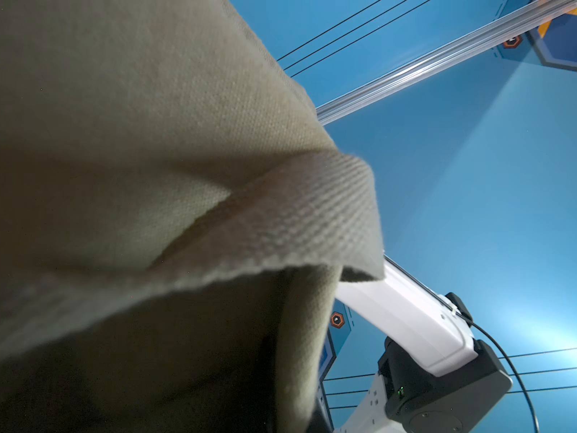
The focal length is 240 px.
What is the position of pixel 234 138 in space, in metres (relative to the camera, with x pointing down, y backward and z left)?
(-0.019, -0.062, 0.014)

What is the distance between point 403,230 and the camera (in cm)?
72.3

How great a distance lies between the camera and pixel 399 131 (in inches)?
29.58

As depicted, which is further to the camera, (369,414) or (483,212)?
(483,212)

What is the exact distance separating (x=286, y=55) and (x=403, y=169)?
0.45 m

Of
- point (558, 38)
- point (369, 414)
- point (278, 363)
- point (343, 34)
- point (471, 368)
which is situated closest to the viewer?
point (278, 363)

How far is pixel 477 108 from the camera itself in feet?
2.25

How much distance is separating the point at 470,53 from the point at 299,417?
3.111 ft

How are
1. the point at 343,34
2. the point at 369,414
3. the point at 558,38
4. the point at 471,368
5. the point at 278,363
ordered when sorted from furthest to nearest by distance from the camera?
the point at 558,38, the point at 343,34, the point at 369,414, the point at 471,368, the point at 278,363

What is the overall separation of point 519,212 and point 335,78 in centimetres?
58.7

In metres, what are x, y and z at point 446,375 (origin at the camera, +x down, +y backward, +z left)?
(0.145, -0.242, -0.154)

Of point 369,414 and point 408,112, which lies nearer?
point 369,414

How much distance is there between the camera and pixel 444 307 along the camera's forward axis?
0.26 meters

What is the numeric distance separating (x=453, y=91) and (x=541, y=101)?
0.20m

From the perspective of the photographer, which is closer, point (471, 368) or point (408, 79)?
point (471, 368)

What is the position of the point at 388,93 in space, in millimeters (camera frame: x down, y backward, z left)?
(-365, -765, -316)

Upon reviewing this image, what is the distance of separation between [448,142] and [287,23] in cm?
53.3

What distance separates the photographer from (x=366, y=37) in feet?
1.94

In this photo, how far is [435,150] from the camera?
712mm

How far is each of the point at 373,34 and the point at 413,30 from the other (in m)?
0.11

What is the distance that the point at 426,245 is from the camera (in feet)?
2.29

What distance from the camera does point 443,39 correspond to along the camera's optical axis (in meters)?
0.67

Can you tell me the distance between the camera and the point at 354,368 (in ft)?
2.42
